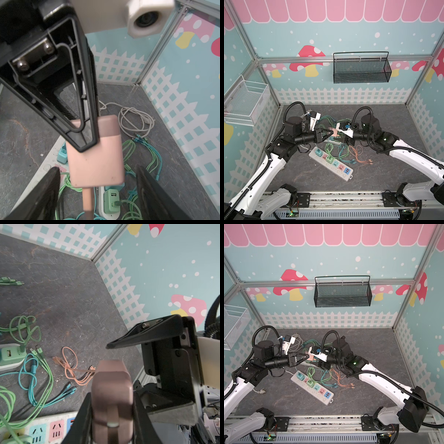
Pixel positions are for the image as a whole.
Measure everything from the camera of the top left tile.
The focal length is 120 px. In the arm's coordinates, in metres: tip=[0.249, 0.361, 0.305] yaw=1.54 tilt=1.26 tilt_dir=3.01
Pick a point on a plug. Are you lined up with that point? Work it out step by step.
Plug: at (96, 162)
Going straight down, the gripper lands at: (96, 175)
Offset right in the image ≈ -0.005 m
Offset up in the image ≈ 0.003 m
Image right, in the arm's axes = (cos(yaw), sin(yaw)) = (cos(1.54), sin(1.54)) = (0.031, 1.000)
Image up, in the arm's axes = (-sin(yaw), cos(yaw)) = (-1.000, 0.031)
Move = offset right × image right + offset up × image up = -0.005 × (0.031, 1.000) + 0.003 × (-1.000, 0.031) = (-0.003, -0.005) m
Target = tip + move = (0.249, 0.361) + (-0.003, -0.005) = (0.246, 0.356) m
Distance to move = √((-0.003)² + (-0.005)²) = 0.006 m
Lined up (within 0.02 m)? 0.006 < 0.02, so yes
